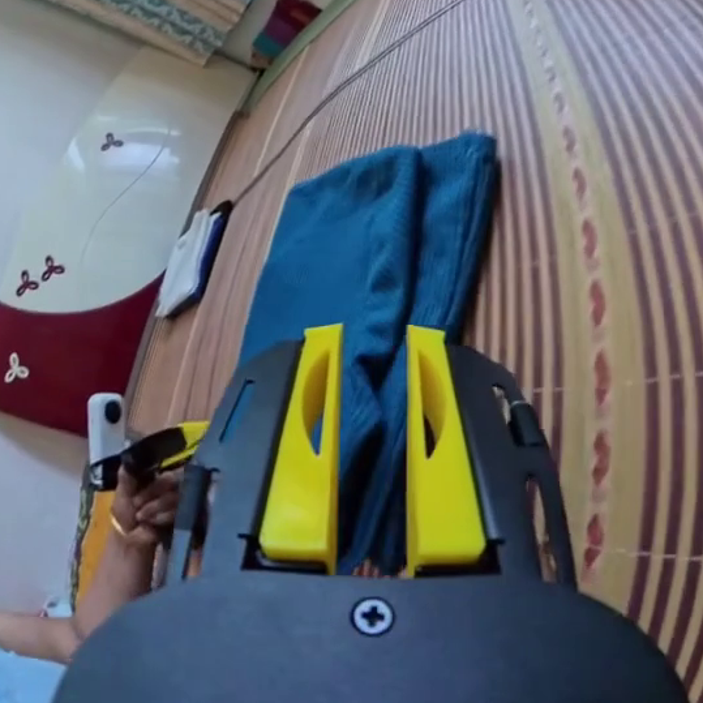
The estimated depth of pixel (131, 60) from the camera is 128.6 cm.
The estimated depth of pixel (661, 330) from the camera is 13.5 cm.
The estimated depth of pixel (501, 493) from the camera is 6.8 cm.
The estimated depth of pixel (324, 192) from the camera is 41.5 cm.
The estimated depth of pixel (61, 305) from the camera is 109.6 cm.
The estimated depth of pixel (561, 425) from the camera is 17.1 cm.
